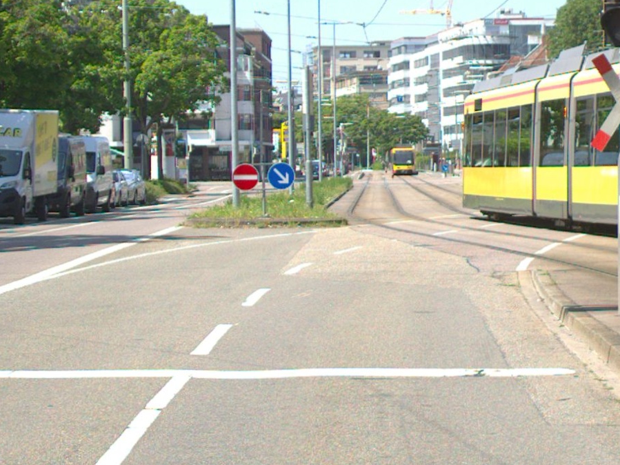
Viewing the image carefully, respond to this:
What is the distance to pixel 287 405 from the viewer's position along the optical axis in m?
14.7

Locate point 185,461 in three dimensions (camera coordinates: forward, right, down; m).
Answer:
(12.09, -0.63, 1.15)

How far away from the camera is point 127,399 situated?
15070 mm

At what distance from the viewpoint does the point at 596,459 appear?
39.9 ft

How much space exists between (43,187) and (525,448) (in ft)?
172

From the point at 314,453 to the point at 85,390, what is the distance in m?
3.72

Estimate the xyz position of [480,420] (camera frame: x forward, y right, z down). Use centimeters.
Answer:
(1388, 100, 110)

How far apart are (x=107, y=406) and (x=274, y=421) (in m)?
1.25

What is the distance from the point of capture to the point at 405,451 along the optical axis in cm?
1238

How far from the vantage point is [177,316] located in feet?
74.5

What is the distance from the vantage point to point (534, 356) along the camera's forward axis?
1797 cm

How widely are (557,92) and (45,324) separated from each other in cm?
2632

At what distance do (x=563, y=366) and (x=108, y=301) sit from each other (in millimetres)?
8868

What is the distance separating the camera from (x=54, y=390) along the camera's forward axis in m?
15.7

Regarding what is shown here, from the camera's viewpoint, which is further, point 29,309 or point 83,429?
point 29,309

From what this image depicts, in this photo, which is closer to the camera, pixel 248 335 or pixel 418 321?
pixel 248 335

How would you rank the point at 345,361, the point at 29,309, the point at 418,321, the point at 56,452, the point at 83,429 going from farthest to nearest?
1. the point at 29,309
2. the point at 418,321
3. the point at 345,361
4. the point at 83,429
5. the point at 56,452

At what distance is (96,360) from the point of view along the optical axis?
17760 mm

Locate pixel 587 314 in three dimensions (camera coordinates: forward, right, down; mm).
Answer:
(20850, 2453, 723)

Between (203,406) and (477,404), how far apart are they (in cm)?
170

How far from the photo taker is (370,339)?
63.9 ft

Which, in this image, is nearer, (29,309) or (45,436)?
(45,436)

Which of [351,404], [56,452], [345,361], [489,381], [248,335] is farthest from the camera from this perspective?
[248,335]
